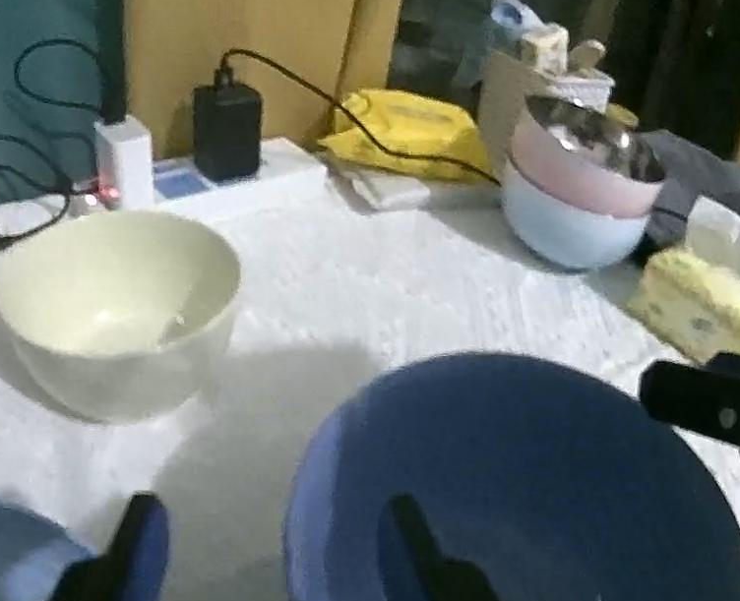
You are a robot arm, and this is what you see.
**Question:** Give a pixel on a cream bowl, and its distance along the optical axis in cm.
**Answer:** column 113, row 308, 32.0 cm

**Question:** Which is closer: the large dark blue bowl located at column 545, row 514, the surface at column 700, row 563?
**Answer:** the surface at column 700, row 563

